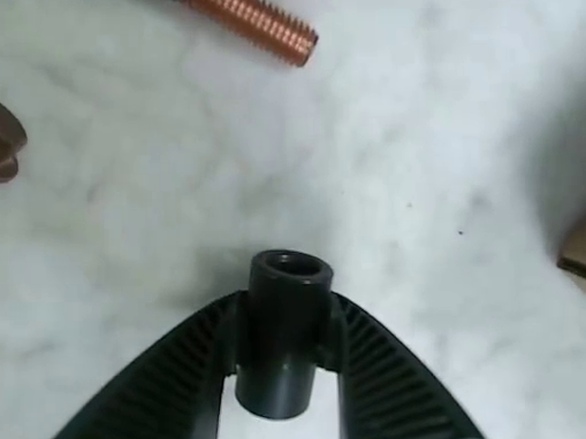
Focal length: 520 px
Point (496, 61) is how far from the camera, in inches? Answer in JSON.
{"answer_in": 4.6}

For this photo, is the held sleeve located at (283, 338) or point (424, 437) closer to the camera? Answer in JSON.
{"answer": "point (424, 437)"}

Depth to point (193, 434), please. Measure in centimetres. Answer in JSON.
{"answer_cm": 8.4}

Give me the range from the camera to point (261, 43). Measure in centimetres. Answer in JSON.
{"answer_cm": 10.6}

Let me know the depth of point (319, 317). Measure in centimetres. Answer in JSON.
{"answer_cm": 11.2}

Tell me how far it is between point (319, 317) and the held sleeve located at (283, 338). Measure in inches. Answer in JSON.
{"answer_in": 0.3}

